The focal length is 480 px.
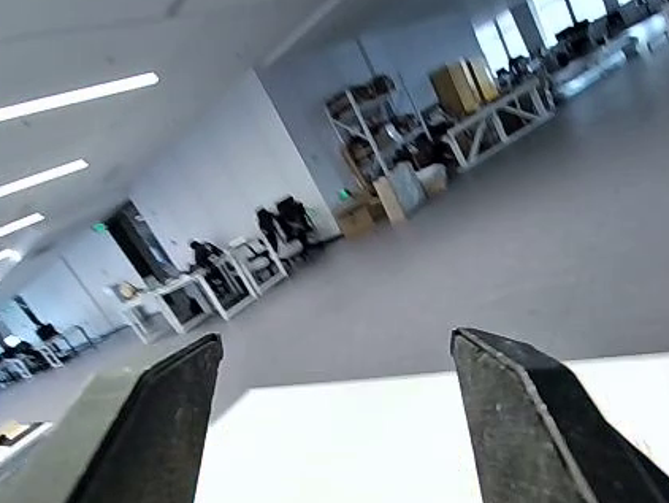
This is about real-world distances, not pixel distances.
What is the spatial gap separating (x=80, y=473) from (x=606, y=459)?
65 millimetres

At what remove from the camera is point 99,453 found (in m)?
0.057

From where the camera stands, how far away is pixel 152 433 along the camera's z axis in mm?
68

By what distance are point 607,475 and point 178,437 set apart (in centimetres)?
6.2

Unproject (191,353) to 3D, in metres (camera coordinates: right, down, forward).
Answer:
(-0.026, 0.019, 0.086)

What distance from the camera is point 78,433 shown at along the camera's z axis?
6.0cm

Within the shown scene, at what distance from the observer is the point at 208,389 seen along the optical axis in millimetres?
93

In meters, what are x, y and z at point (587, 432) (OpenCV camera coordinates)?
(0.033, 0.024, 0.062)

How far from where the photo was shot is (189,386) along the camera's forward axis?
0.082m

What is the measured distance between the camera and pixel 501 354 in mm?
78

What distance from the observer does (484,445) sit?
0.272 feet

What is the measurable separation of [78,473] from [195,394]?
1.21 inches

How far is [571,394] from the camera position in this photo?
0.068 metres

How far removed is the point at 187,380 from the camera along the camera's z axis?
0.268 ft

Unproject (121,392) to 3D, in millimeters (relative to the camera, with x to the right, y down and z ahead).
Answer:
(-31, 20, 67)
